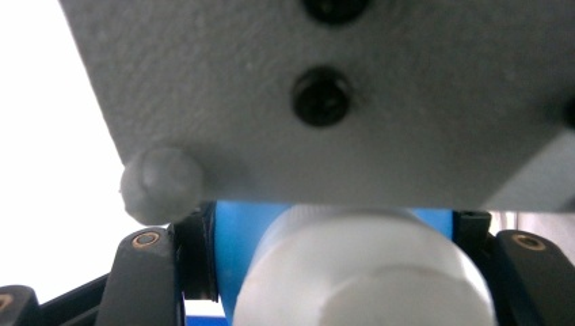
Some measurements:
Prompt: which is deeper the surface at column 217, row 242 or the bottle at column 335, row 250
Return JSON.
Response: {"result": "surface at column 217, row 242"}

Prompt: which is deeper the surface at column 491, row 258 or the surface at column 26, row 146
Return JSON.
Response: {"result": "surface at column 26, row 146"}

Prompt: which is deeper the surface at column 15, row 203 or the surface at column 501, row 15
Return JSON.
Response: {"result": "surface at column 15, row 203"}

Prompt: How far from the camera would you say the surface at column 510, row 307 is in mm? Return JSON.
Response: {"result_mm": 61}

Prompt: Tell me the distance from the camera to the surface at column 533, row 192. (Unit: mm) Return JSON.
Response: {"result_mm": 48}

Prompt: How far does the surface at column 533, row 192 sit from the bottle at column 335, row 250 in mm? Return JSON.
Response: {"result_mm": 34}

